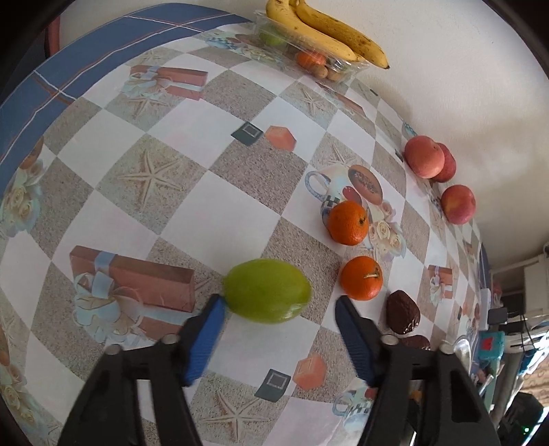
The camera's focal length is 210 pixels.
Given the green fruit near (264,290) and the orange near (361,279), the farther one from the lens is the orange.
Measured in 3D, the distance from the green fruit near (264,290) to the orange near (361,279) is 0.08 metres.
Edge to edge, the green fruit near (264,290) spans 0.05 metres.
